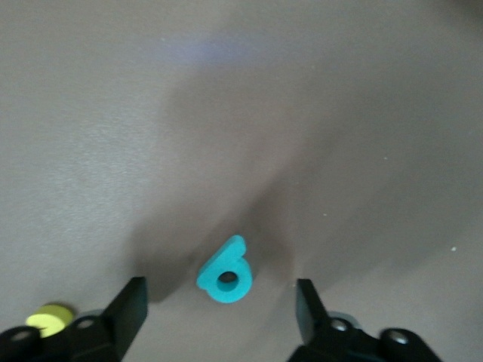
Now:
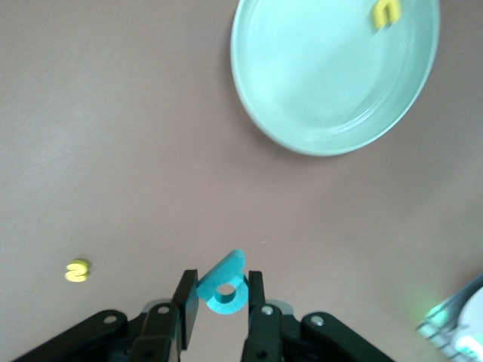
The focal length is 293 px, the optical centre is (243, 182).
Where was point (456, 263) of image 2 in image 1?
out of view
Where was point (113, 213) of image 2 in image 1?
[123, 190]
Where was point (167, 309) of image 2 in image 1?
on the gripper
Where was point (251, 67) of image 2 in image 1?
out of view
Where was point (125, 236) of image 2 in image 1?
[151, 245]
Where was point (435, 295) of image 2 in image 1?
out of view
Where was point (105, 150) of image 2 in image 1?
[101, 36]
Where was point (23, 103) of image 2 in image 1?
out of view
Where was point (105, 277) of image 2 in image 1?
hidden
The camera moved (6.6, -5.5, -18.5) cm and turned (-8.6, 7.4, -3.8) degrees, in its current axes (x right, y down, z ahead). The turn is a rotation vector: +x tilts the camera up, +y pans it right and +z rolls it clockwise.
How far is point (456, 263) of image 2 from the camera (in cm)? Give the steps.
Match in image 1: out of view, so can't triangulate
Depth by eye ≈ 42.2 cm
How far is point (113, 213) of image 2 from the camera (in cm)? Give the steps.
Match in image 1: (123, 190)
Lens distortion: small
With the camera's turn undone = (123, 190) rotated by (8.6, -7.4, 3.8) degrees = (76, 135)
Parallax in y = 135 − 213 = -78 px
Pixels from centre = 135 − 182 = -47 px
Depth = (focal length × move down − pixels from centre × move ahead) ÷ parallax = (293 × (-5.5) − (-47) × (-18.5)) ÷ (-78) = (-1611.5 − 869.5) ÷ (-78) = -2481 ÷ (-78) = 31.8 cm
